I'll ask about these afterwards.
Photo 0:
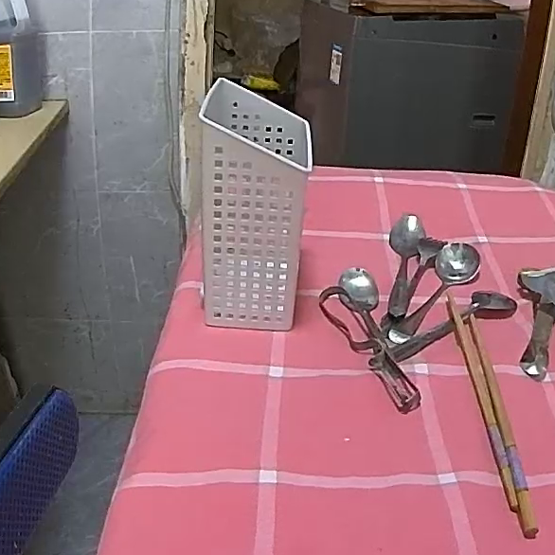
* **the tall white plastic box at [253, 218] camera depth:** 406 millimetres
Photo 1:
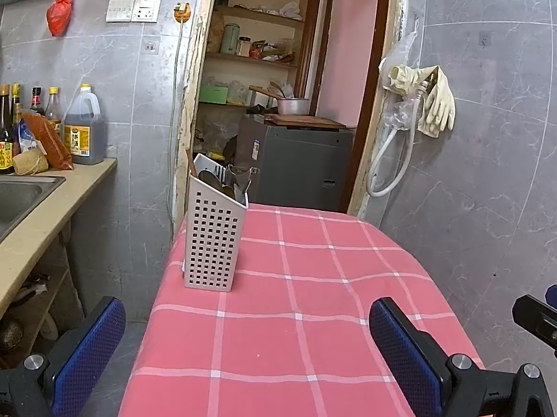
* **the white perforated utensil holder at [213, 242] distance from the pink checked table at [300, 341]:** 170 millimetres
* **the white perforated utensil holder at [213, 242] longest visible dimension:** 189 millimetres
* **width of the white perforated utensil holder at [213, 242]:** 74 millimetres
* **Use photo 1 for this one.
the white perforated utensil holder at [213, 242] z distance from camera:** 384 millimetres
